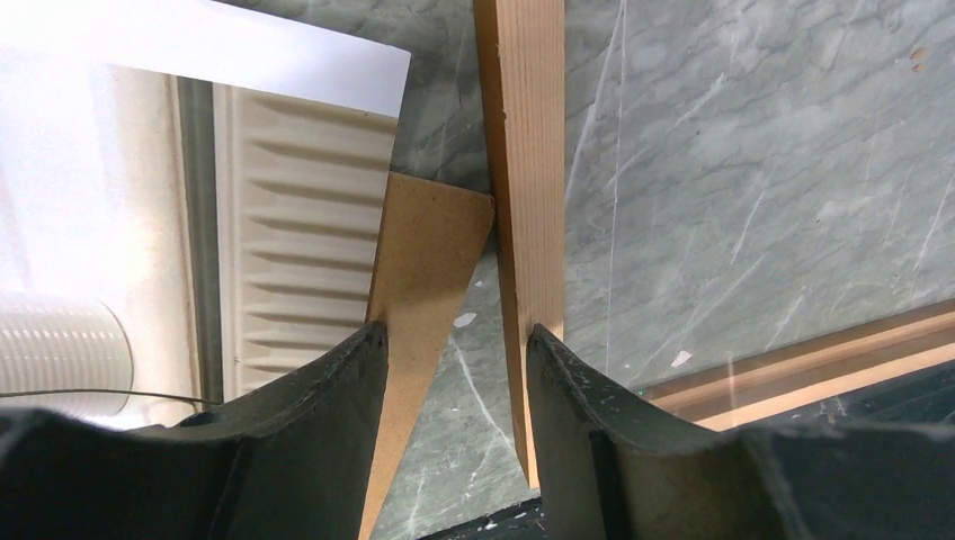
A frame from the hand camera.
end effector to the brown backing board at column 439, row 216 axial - 0.7 inches
